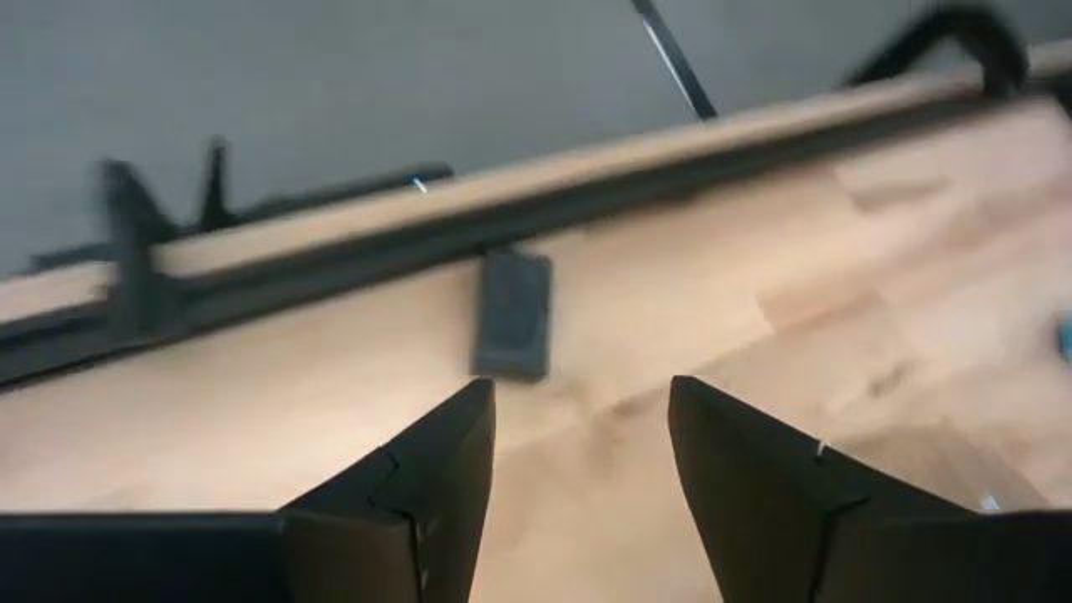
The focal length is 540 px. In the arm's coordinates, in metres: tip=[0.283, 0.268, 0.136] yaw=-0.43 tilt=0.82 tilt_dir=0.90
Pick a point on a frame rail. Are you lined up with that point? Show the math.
Frame rail: at (335, 267)
Where the gripper would land if lowered straight down: (478, 489)
Error right in the image ≈ -0.074 m
Error up in the image ≈ 0.095 m
Image right, in the arm's axes = (cos(yaw), sin(yaw)) = (cos(-0.43), sin(-0.43)) = (0.909, -0.417)
Image up, in the arm's axes = (-sin(yaw), cos(yaw)) = (0.417, 0.909)
Move = error right * image right + error up * image up = -0.074 * (0.909, -0.417) + 0.095 * (0.417, 0.909) = (-0.028, 0.117) m
Target = tip + move = (0.283, 0.268) + (-0.028, 0.117) = (0.255, 0.385) m
Distance to move = sqrt((-0.028)^2 + 0.117^2) = 0.120 m
Lined up (within 0.02 m)? 0.120 >= 0.02, so no
